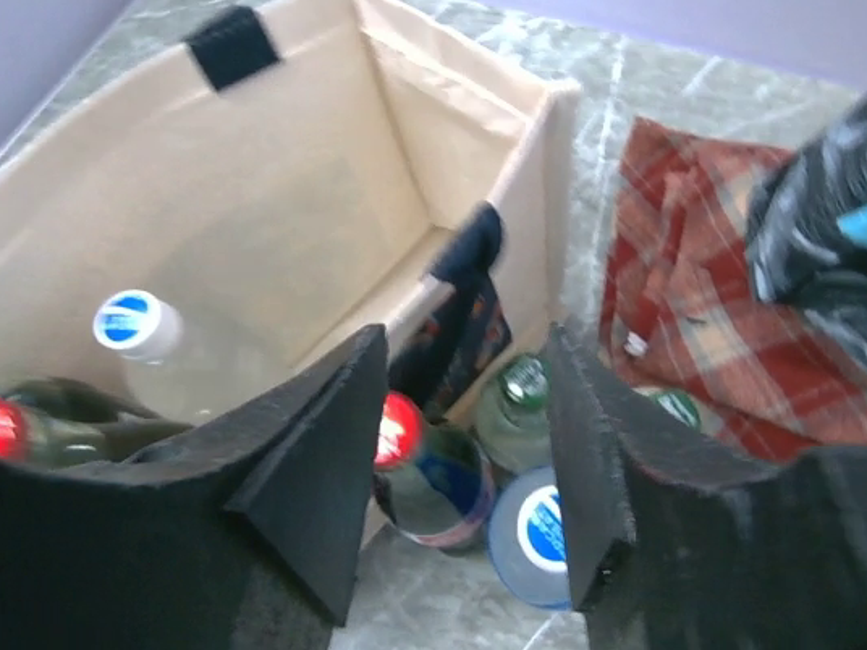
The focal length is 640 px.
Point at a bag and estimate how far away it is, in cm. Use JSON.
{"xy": [321, 168], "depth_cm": 39.0}
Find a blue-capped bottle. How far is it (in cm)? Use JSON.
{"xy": [194, 366], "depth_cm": 32.1}
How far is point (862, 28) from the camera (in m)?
0.532
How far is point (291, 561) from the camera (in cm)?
8.2
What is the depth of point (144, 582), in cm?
5.4
